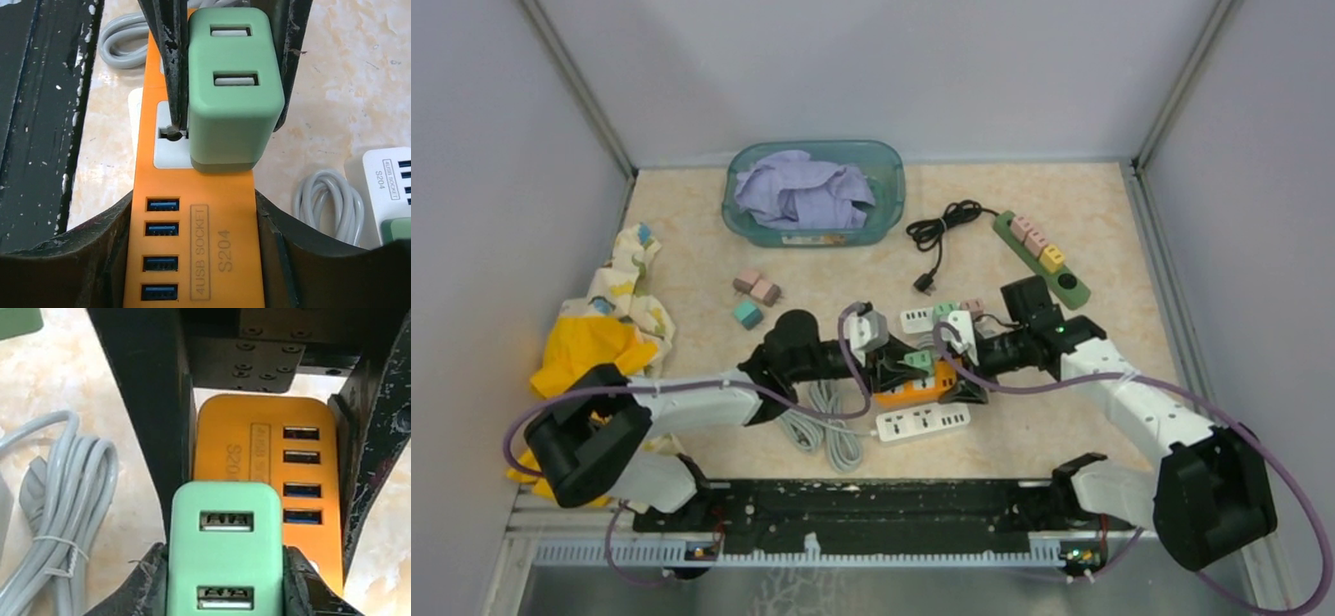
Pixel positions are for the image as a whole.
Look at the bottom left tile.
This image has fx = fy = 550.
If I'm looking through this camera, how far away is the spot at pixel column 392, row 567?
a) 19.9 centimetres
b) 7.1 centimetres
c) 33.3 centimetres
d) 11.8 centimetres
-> c
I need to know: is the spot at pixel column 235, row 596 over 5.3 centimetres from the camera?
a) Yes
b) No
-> a
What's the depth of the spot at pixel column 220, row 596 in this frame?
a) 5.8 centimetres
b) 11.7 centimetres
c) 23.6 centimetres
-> b
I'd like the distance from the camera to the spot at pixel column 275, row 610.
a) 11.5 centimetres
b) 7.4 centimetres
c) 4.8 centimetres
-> a
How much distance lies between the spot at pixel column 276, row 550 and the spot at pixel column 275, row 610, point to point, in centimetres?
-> 1.3 centimetres
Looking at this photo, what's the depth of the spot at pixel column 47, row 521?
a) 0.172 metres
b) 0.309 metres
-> b
